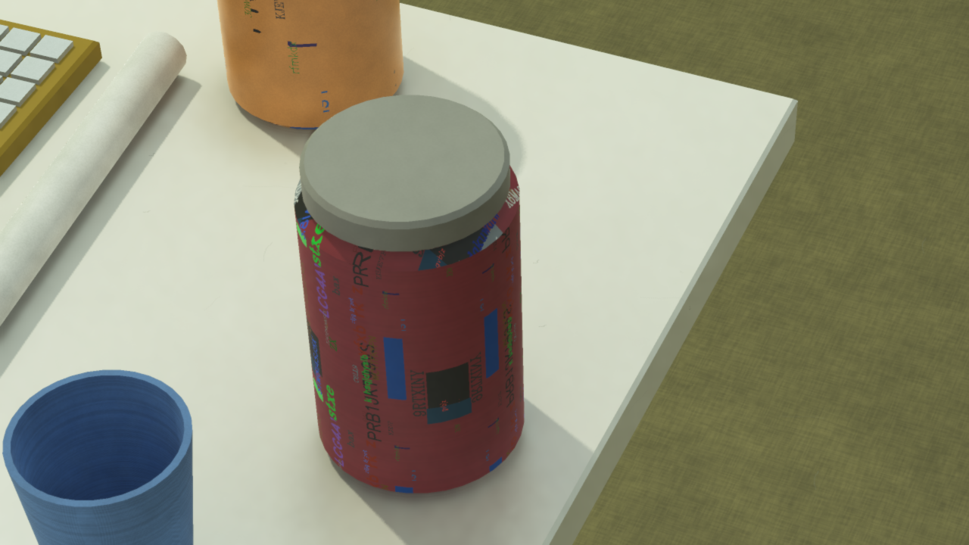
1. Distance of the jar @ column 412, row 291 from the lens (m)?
0.856
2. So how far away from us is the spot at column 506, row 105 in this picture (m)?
1.133
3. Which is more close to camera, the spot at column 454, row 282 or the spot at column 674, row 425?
spot at column 454, row 282
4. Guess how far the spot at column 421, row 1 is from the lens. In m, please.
2.344
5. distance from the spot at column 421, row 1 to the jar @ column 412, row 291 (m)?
1.516
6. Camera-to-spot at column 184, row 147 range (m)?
1.115
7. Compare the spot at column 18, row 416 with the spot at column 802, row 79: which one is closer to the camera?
spot at column 18, row 416
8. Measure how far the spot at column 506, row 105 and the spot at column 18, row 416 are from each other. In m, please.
0.371
